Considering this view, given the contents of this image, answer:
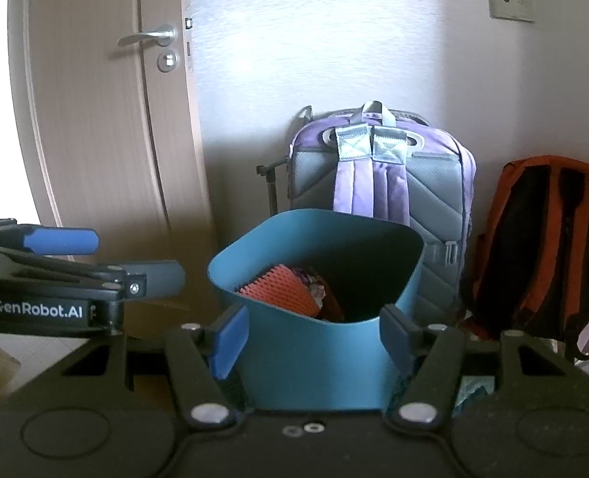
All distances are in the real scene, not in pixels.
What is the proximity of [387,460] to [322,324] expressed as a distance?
256mm

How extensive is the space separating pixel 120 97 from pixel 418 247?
2.585ft

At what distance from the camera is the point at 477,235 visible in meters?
0.645

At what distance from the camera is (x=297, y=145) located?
1.801 feet

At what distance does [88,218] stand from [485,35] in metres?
1.153

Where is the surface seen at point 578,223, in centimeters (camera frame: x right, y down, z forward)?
(49.6, -2.3, 46.9)

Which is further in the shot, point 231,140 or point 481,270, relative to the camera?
point 231,140

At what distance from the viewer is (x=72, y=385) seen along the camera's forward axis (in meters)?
0.060

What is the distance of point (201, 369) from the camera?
74mm

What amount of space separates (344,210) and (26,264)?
448 mm

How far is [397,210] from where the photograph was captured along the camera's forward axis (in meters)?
0.499

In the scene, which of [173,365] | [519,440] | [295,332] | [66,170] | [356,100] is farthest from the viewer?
[66,170]

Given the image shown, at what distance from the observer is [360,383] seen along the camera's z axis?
0.341 metres

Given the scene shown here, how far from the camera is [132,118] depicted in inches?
31.19

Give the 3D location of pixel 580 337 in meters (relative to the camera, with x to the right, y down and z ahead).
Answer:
(0.568, 0.205, 0.514)

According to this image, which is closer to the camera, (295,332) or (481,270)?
(295,332)

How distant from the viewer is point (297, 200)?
1.940 ft

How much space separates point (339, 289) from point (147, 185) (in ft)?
1.990

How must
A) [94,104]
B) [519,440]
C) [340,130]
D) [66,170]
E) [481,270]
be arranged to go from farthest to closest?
[66,170] → [94,104] → [481,270] → [340,130] → [519,440]

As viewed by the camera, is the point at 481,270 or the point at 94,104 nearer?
the point at 481,270

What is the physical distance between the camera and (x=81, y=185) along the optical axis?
93.1cm

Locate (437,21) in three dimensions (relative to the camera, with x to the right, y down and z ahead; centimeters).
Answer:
(25.9, -39.9, 51.9)

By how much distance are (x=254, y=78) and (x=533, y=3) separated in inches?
24.38
